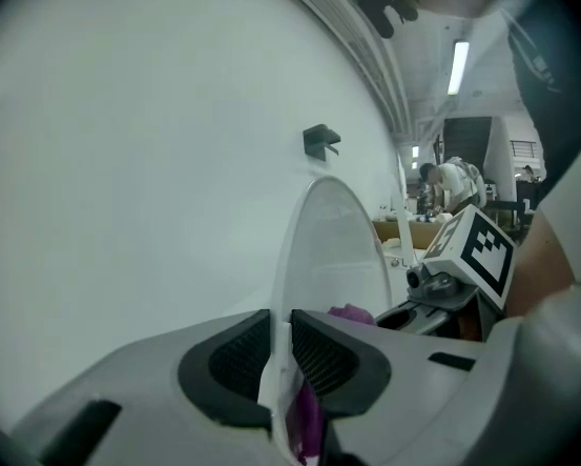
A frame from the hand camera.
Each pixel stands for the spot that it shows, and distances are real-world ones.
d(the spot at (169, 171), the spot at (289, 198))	36 centimeters
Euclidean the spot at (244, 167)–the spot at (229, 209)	13 centimeters
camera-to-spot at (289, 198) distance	53 centimeters
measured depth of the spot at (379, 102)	207 centimeters
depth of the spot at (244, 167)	40 centimeters
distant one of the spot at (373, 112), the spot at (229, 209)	the spot at (373, 112)
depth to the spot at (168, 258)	27 centimeters
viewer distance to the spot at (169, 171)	26 centimeters
